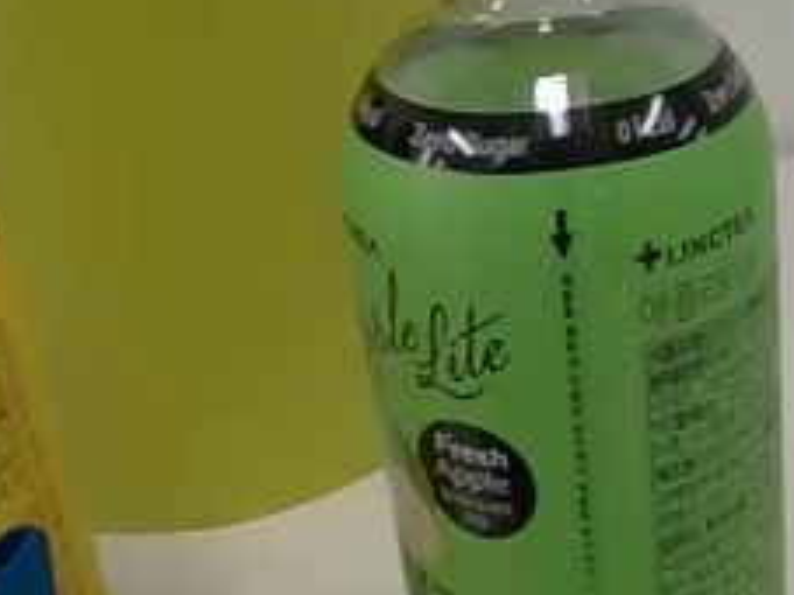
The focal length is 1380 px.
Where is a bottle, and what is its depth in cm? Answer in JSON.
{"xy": [564, 232], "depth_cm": 17.0}
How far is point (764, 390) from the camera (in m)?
0.197
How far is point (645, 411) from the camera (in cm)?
18.2
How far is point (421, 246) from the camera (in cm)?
17.7
